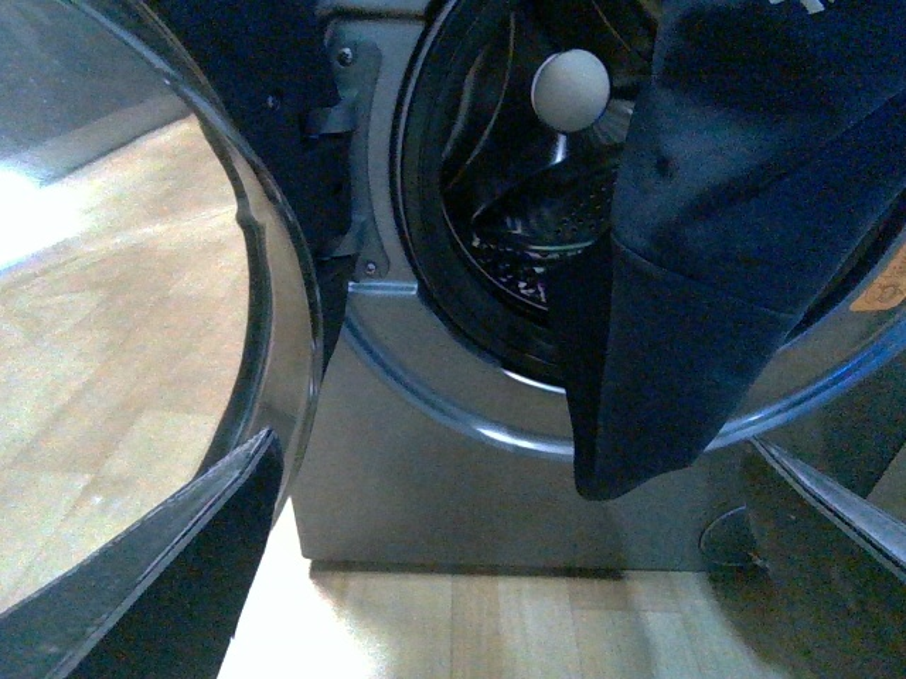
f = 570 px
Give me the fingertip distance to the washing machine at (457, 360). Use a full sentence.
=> The washing machine at (457, 360) sits 40.8 cm from the gripper's fingertips.
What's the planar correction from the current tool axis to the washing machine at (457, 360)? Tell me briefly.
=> It's 0.5 cm left and 19.7 cm down.
